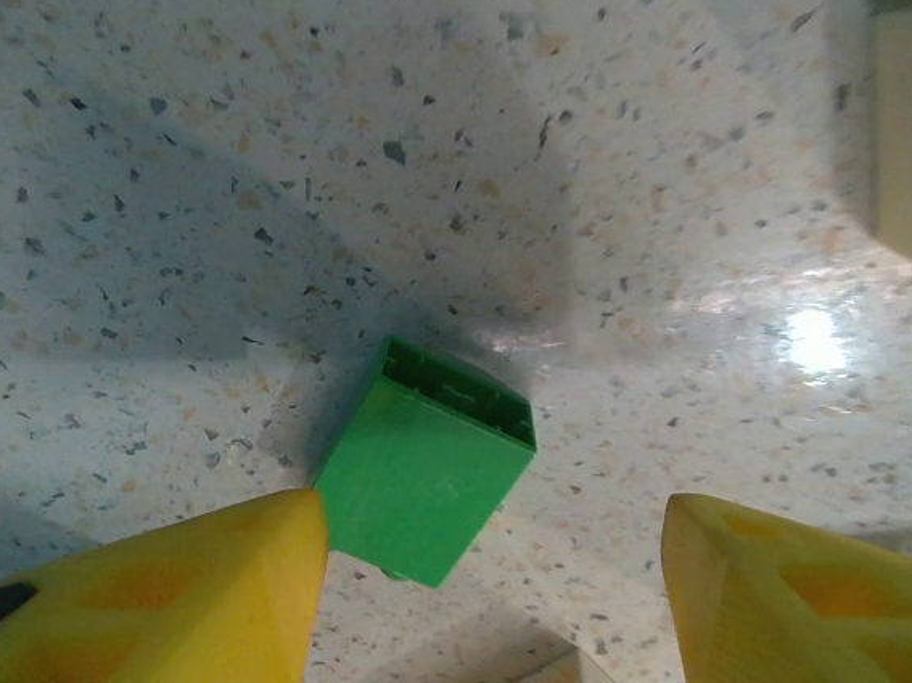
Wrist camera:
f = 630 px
Q: left or right to line up w/ the green lego?
A: left
